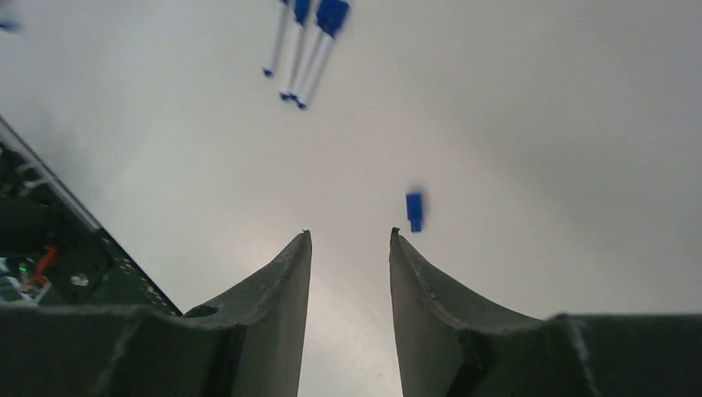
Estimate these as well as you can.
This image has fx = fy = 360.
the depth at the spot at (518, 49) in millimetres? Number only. 298
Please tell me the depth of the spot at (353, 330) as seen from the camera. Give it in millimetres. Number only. 323
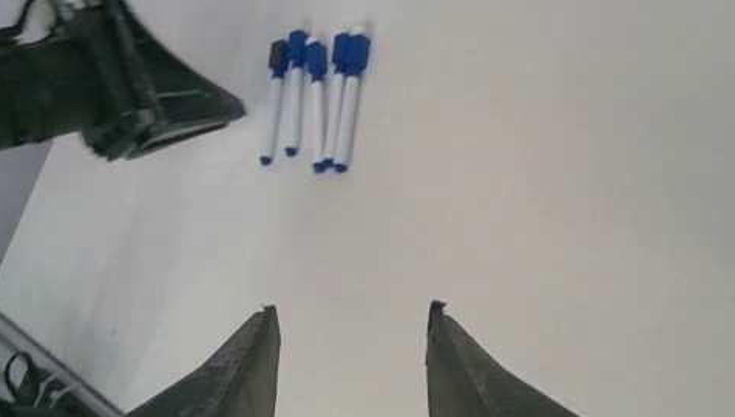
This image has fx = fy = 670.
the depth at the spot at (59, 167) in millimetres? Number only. 697
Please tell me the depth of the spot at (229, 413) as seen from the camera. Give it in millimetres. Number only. 87
